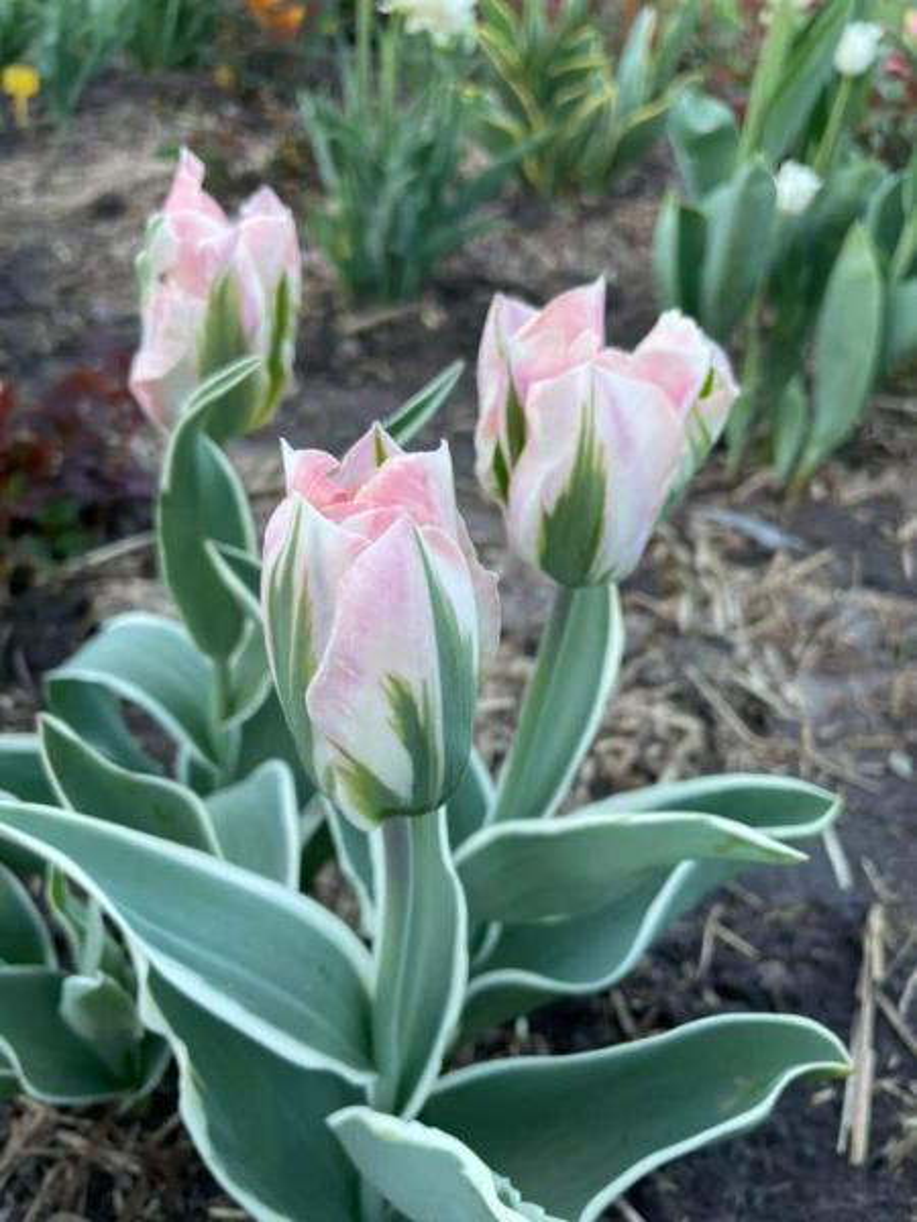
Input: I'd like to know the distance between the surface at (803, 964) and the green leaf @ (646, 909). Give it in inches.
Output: 4.3
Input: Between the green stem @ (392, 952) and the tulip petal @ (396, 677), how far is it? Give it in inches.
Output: 3.7
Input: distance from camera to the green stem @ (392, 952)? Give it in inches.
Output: 17.0
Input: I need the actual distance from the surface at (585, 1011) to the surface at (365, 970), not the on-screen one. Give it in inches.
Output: 5.0
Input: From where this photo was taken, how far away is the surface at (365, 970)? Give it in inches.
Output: 17.5
